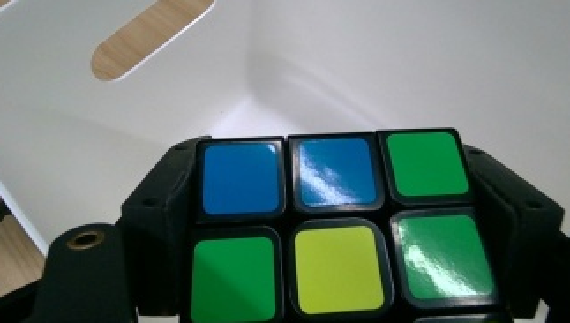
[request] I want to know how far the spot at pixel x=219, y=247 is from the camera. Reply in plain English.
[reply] From the viewpoint of this photo, the spot at pixel x=219, y=247 is 7.7 centimetres away.
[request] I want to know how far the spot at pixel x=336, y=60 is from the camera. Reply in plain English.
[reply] From the viewpoint of this photo, the spot at pixel x=336, y=60 is 25.7 centimetres away.
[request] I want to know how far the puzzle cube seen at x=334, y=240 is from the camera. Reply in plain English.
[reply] From the viewpoint of this photo, the puzzle cube seen at x=334, y=240 is 7.7 centimetres away.
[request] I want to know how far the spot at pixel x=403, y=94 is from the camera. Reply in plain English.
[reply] From the viewpoint of this photo, the spot at pixel x=403, y=94 is 23.5 centimetres away.
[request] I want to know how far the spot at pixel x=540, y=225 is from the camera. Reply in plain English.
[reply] From the viewpoint of this photo, the spot at pixel x=540, y=225 is 6.8 centimetres away.
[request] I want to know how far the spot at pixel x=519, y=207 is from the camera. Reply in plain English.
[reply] From the viewpoint of this photo, the spot at pixel x=519, y=207 is 6.8 centimetres away.
